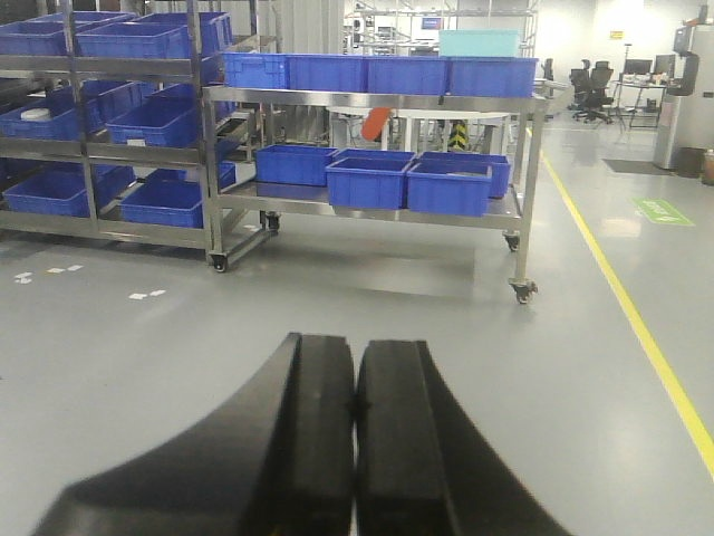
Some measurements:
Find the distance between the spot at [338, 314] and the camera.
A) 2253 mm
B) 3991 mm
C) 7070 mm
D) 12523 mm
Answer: A
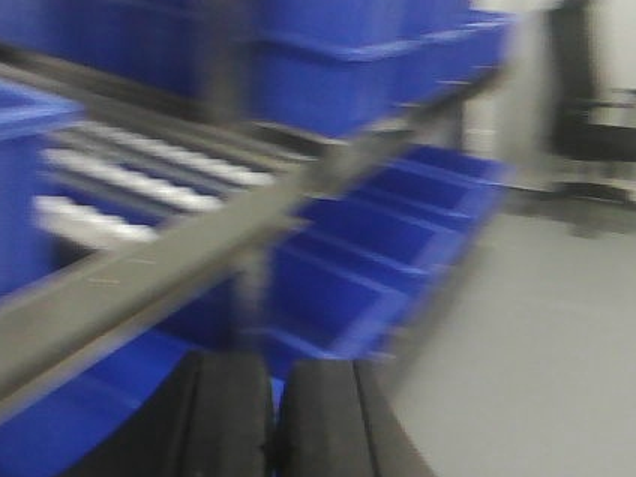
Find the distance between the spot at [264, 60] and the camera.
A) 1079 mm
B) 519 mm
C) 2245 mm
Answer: A
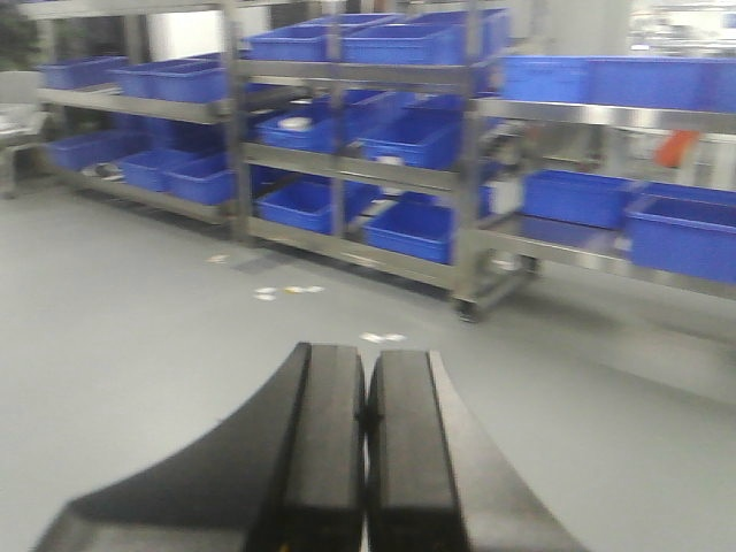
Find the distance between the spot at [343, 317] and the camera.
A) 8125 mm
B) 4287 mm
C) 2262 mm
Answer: C
